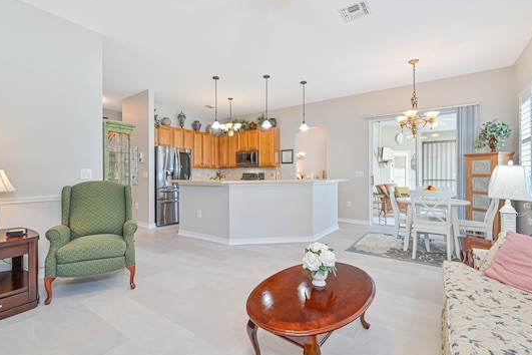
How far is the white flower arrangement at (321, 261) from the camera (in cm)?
166.0
